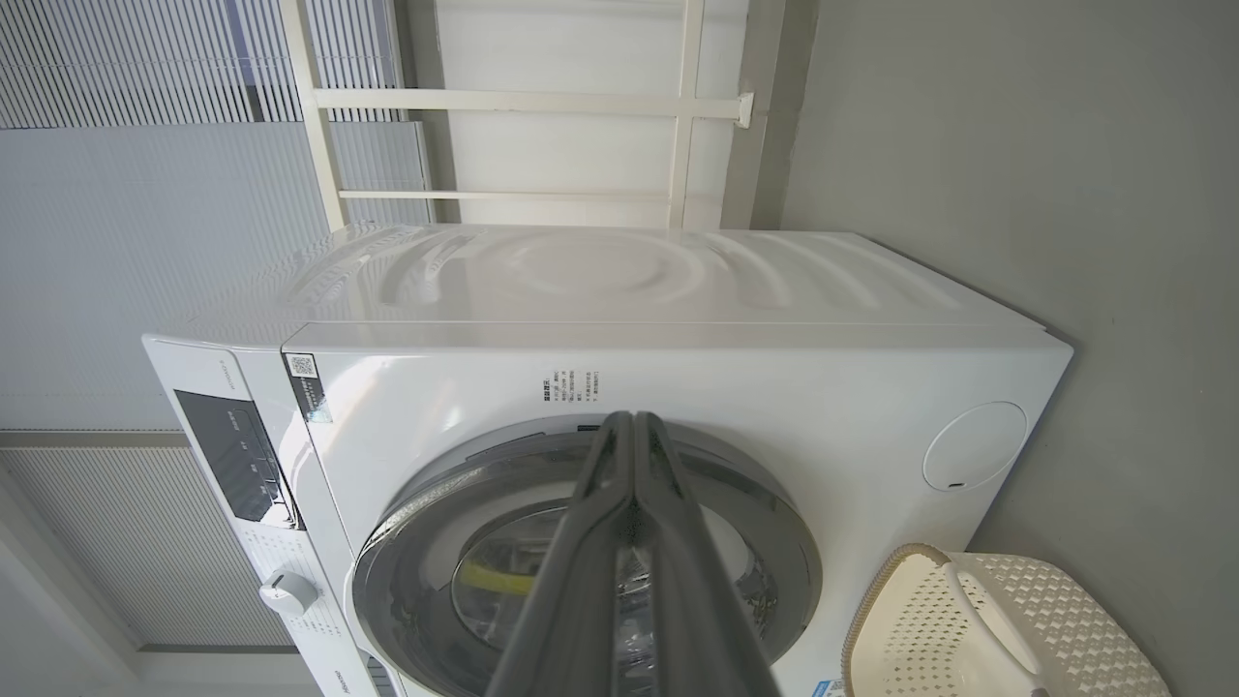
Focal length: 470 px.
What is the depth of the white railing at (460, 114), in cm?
96.1
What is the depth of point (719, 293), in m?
0.473
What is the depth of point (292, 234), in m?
1.101
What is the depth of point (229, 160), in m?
1.026
